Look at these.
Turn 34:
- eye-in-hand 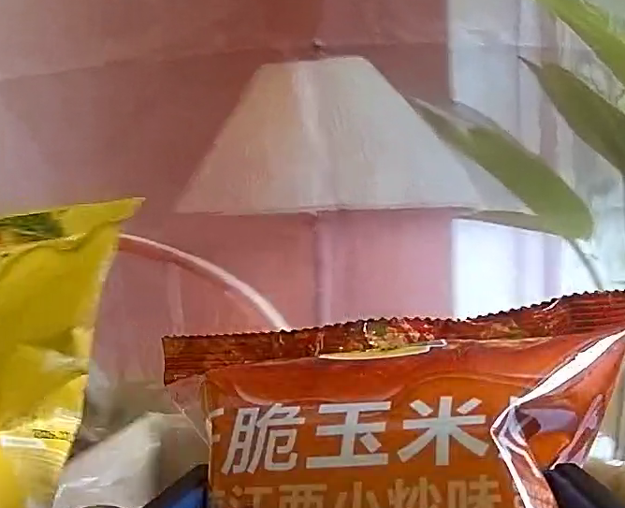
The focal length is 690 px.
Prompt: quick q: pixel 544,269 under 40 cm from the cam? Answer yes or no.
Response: No

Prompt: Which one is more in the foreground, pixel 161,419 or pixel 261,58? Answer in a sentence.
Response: Pixel 161,419 is nearer.

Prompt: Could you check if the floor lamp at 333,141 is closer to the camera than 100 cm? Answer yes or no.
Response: Yes

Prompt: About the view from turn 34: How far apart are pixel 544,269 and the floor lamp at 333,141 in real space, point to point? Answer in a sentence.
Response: That's roughly 19.1 cm.

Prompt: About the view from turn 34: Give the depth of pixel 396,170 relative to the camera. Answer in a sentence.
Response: It's 52.6 cm away.

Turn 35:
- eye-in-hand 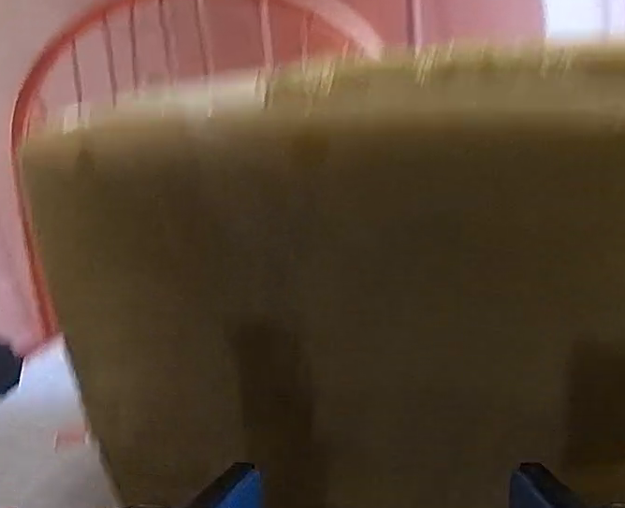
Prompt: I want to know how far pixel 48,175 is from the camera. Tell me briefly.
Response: Estimated at 24.1 cm.

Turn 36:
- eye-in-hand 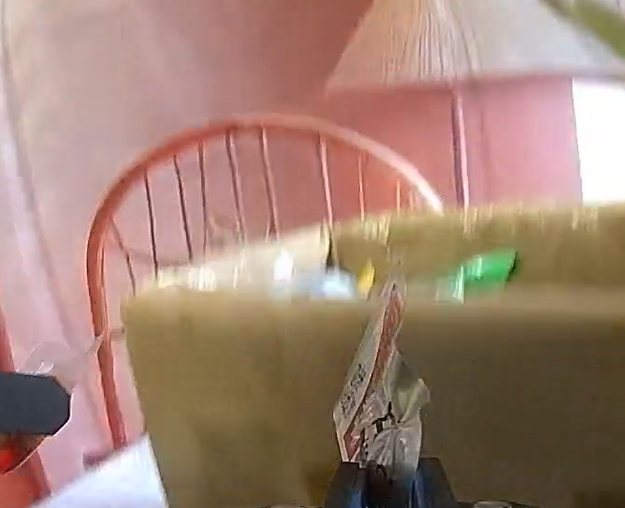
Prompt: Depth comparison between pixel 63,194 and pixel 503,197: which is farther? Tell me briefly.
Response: Pixel 63,194, by depth.

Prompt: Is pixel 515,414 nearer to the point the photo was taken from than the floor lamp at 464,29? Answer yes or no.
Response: Yes

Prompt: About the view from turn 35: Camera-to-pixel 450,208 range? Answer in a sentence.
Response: It's roughly 17.3 cm from the lens.

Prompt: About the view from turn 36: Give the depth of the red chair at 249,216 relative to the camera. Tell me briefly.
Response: Roughly 66.0 cm.

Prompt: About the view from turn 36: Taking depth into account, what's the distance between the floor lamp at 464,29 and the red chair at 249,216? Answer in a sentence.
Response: The distance is about 26.1 cm.

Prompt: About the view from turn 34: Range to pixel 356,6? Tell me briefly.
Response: Estimated at 50.3 cm.

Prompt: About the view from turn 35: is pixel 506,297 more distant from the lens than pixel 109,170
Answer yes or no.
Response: No

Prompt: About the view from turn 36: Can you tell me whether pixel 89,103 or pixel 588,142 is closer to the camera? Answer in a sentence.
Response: It looks like pixel 588,142 is nearer.

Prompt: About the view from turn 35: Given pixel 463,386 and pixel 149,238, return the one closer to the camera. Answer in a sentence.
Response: Pixel 463,386 is closer to the camera.

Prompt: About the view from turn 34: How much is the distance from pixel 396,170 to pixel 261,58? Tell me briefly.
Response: 13.4 cm or so.

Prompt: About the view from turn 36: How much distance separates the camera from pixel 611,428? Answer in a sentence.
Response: I'd estimate 19.9 cm.

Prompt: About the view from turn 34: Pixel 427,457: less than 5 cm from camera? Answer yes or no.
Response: No

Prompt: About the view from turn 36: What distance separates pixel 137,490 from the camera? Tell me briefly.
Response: Roughly 57.8 cm from the viewpoint.

